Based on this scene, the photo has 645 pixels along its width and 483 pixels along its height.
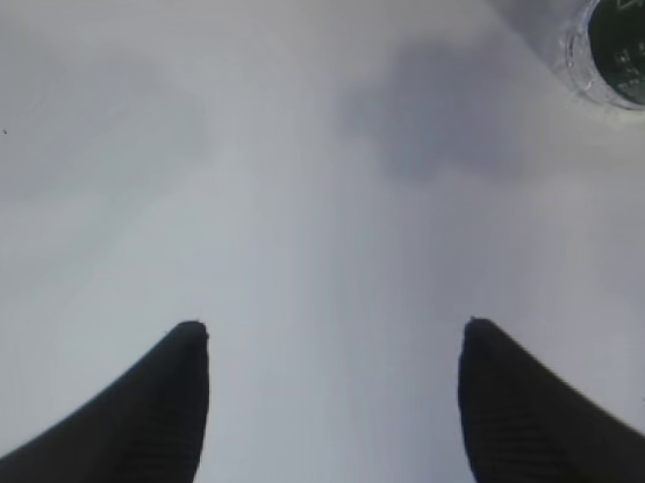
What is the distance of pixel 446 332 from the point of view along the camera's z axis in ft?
0.906

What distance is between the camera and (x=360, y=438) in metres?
0.278

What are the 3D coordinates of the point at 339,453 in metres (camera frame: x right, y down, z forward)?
(0.008, 0.100, 0.278)

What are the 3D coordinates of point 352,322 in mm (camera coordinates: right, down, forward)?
(14, 38, 273)

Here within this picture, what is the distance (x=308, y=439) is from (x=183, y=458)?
0.182m

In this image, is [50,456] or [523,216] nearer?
[50,456]

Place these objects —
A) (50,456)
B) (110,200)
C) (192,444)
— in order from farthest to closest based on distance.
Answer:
(110,200) > (192,444) > (50,456)

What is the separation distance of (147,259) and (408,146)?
13.2cm

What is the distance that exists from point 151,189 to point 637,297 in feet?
0.777

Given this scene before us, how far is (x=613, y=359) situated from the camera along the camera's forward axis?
0.283 meters

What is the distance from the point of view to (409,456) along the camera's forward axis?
28.0 cm

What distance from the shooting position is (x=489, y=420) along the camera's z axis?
0.338 ft

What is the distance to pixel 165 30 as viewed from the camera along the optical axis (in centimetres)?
25.5

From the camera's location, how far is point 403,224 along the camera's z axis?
10.64 inches

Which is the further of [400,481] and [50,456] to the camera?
[400,481]

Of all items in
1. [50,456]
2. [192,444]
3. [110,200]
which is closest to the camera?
[50,456]

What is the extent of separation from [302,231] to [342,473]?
116 millimetres

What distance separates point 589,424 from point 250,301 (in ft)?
0.659

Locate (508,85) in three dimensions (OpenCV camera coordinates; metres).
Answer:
(0.088, -0.074, 0.267)

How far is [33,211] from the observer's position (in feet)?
0.850

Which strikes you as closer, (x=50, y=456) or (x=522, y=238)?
(x=50, y=456)

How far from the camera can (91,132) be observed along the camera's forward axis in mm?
258

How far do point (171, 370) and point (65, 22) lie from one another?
21.5 centimetres
